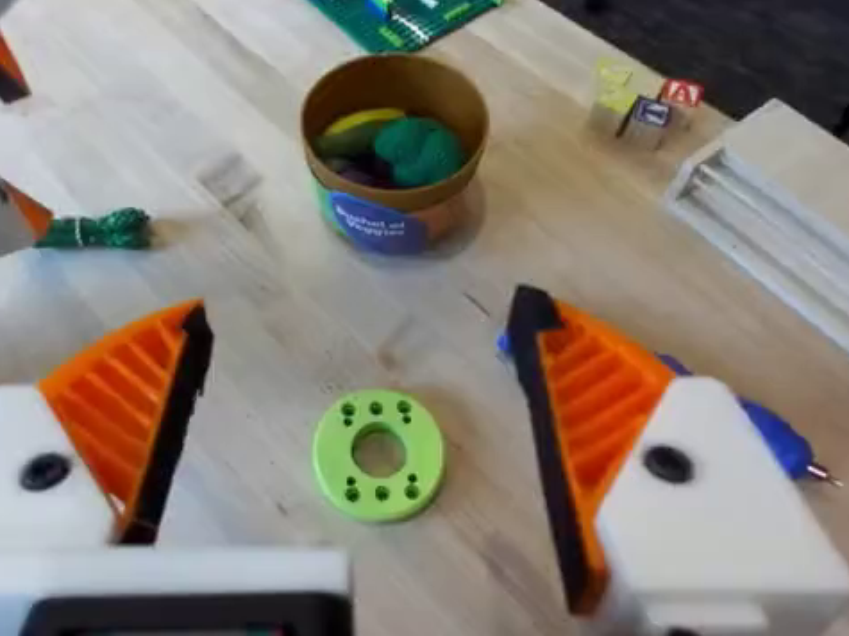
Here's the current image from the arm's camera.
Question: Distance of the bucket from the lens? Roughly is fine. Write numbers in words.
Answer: Forty-eight centimetres.

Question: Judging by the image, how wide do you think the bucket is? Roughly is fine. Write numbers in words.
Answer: Fourteen centimetres.

